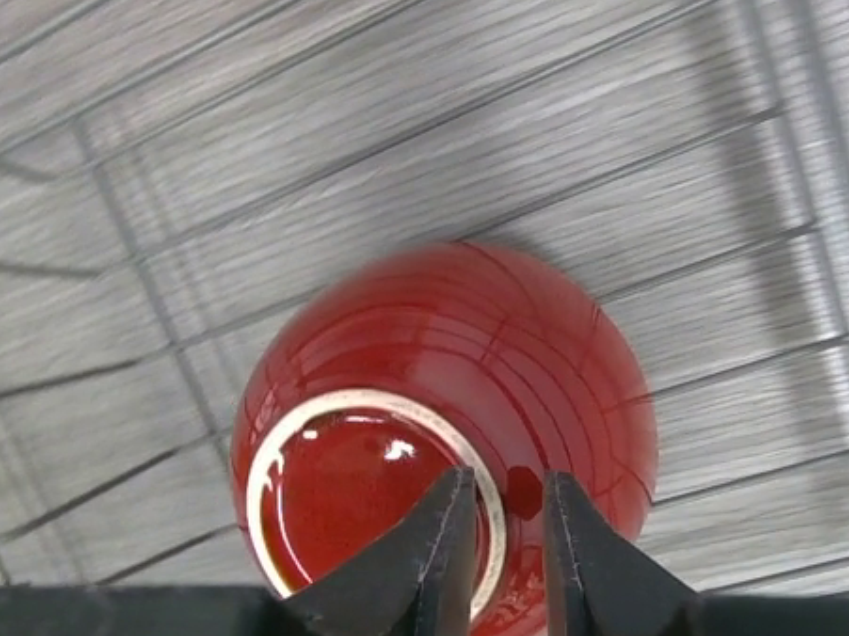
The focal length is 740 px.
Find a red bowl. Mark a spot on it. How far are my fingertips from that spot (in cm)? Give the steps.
Where the fingertips would meet: pixel (508, 492), depth ≈ 14.9 cm
Red bowl: pixel (458, 352), depth ≈ 15.9 cm
Ahead = object depth − fingertip depth = 15.9 − 14.9 = 1.0 cm
Right of the fingertips ≈ -1.1 cm
Down from the fingertips ≈ -2.9 cm
Total distance = √(ahead² + right² + down²) = √(1.0² + (-1.1)² + (-2.9)²) = 3.3 cm
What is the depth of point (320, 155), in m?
0.229
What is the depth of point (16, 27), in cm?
24.0
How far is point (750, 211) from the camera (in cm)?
20.8
